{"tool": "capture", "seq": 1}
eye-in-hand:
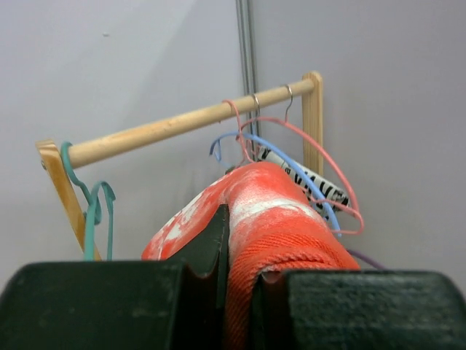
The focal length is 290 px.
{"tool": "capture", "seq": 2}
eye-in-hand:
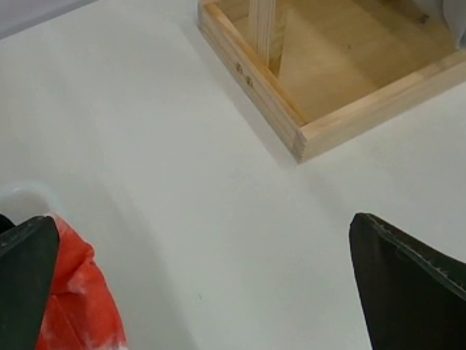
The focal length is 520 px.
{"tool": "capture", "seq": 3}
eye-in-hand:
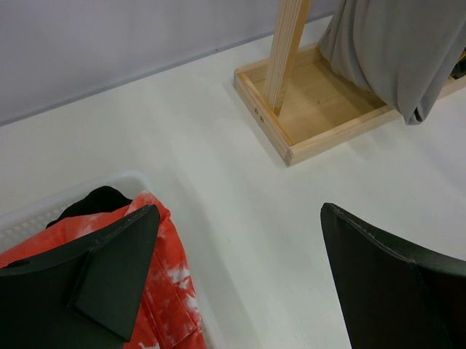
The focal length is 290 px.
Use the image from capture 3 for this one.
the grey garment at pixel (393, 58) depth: 49 cm
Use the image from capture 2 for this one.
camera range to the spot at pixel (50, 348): 35 cm
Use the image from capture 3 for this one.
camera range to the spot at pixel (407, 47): 45 cm
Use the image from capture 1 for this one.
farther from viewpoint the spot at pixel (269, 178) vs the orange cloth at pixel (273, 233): The spot at pixel (269, 178)
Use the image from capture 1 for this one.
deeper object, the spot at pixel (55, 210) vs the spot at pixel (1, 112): The spot at pixel (55, 210)
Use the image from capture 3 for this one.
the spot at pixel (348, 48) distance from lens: 55 cm
